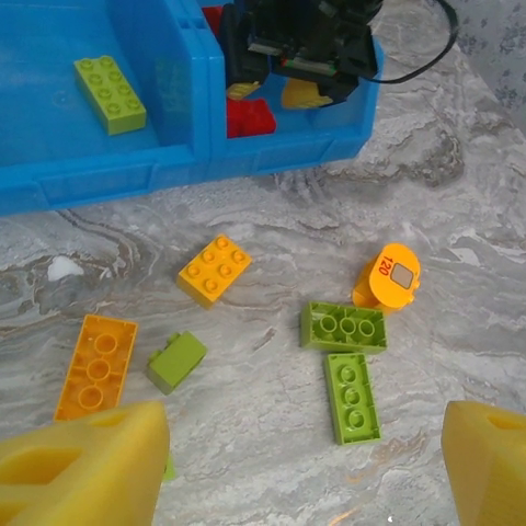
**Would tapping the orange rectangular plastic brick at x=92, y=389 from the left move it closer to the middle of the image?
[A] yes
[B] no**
A

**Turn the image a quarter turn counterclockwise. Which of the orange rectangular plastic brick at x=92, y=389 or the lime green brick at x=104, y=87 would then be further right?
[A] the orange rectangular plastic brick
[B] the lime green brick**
A

